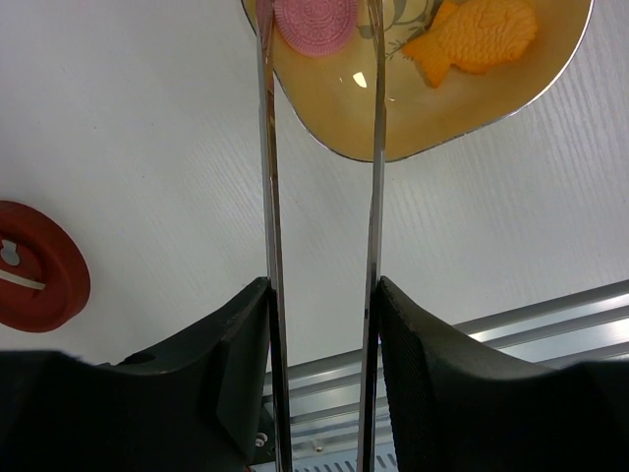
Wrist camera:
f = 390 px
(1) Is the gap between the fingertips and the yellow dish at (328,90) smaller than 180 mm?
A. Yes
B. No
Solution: A.
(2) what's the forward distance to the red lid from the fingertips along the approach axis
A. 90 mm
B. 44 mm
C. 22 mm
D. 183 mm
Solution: A.
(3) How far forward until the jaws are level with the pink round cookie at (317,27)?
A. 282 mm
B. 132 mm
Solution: B.
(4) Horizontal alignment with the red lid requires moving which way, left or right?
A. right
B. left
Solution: B.
